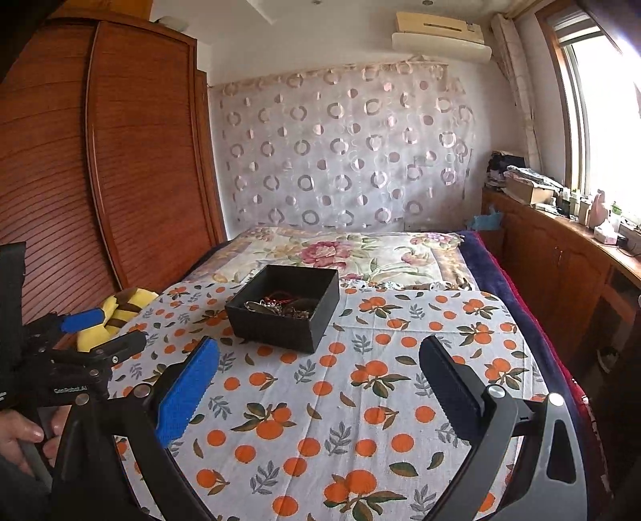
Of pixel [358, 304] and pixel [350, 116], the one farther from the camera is pixel [350, 116].
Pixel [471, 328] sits 0.30 metres from the camera.
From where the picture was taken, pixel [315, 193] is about 2.14 metres away.
